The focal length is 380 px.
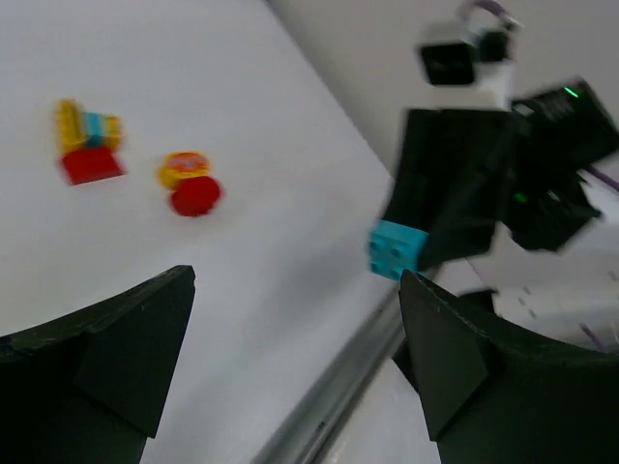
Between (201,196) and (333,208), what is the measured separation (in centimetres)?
26.8

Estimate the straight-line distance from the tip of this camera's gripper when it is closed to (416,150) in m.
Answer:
0.178

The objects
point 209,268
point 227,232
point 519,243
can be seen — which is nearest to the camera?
point 519,243

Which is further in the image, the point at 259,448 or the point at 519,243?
the point at 259,448

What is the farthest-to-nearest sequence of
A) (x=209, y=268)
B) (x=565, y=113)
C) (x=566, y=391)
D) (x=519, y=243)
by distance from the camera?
1. (x=209, y=268)
2. (x=519, y=243)
3. (x=565, y=113)
4. (x=566, y=391)

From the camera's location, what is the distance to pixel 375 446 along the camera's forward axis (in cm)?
50.2

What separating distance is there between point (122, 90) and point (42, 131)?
5.16 inches

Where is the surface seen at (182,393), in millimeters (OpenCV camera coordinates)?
(-132, 165, 392)

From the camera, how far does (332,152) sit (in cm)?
75.6

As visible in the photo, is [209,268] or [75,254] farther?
[209,268]

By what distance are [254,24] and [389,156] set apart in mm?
405

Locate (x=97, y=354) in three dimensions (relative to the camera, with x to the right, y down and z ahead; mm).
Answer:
(-47, 27, 84)

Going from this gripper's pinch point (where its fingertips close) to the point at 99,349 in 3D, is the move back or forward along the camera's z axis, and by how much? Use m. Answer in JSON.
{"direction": "back", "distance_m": 0.065}

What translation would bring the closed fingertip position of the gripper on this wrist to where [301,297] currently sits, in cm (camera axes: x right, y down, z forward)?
(-0.6, 7.2, 39.5)

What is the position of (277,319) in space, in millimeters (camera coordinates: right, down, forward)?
(-43, 111, 502)

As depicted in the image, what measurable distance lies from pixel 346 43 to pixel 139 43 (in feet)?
1.479

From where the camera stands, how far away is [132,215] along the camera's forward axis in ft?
1.461

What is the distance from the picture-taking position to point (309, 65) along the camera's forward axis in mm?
855

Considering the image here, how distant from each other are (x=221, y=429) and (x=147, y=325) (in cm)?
34.4

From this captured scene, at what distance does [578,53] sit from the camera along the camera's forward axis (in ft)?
2.023

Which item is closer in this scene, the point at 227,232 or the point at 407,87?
the point at 227,232

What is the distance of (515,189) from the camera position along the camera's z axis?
35.3 centimetres

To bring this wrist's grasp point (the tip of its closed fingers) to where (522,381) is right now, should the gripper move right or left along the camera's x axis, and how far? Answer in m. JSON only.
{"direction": "right", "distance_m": 0.042}

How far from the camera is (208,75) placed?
63.2 centimetres

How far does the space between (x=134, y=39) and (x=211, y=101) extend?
0.139 m

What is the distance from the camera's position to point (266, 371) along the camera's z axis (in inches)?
18.14

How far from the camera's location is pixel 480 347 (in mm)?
79
